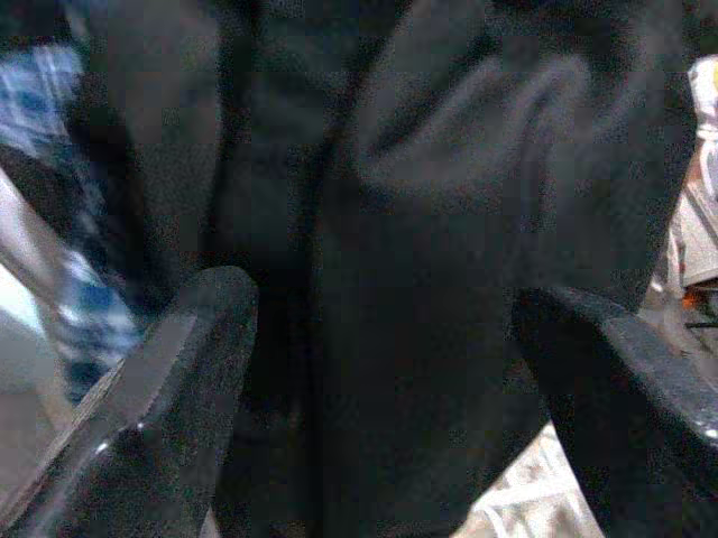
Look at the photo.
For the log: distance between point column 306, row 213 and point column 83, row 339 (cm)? 7.5 cm or so.
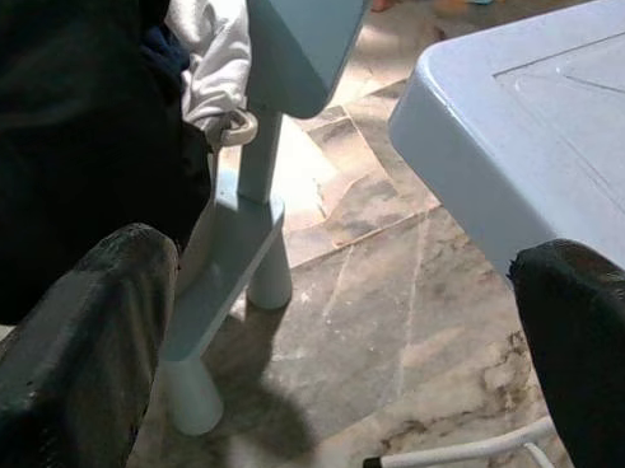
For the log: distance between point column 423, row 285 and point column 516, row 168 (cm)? 85.8 cm or so.
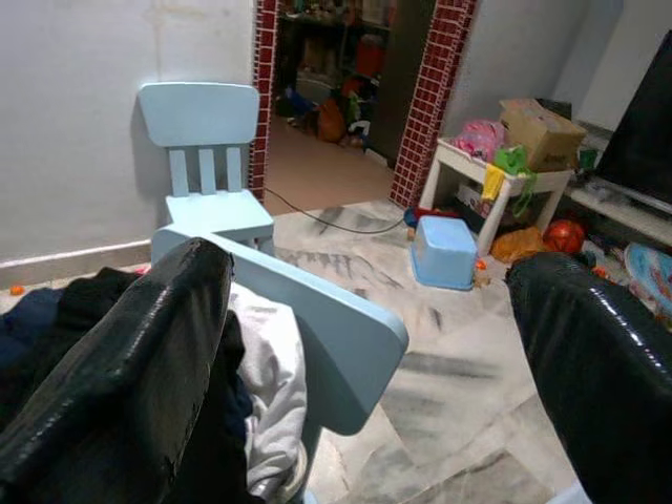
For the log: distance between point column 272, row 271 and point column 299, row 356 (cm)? 11.4 cm or so.
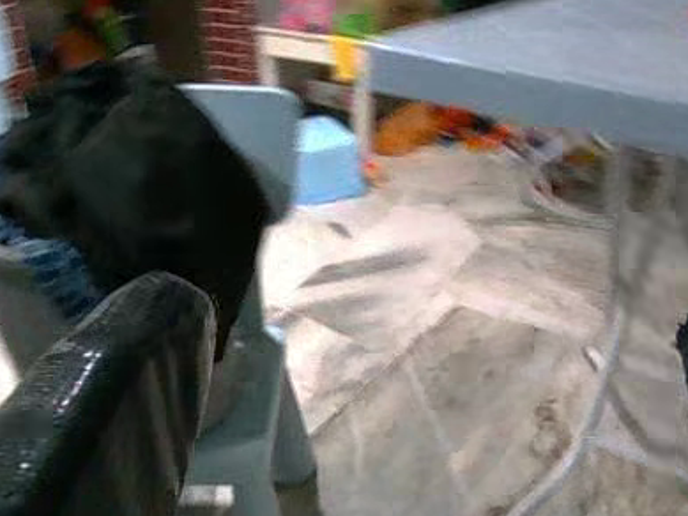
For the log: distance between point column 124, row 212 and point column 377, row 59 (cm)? 27.0 cm or so.
